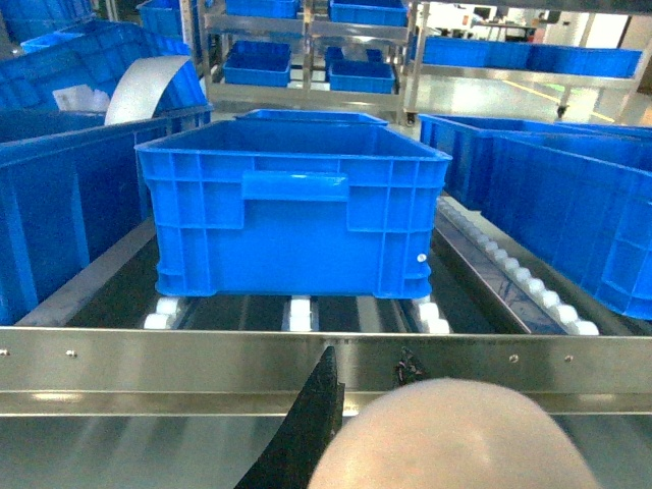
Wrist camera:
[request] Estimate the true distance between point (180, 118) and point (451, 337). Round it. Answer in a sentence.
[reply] Point (180, 118) and point (451, 337) are 28 in apart.
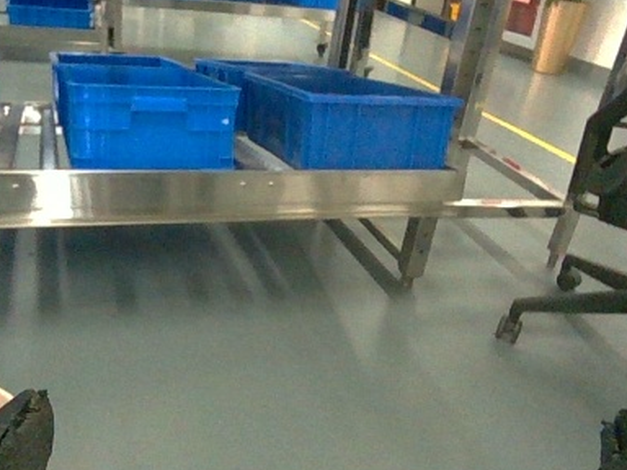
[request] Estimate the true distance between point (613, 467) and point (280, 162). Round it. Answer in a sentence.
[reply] Point (613, 467) and point (280, 162) are 54 in apart.
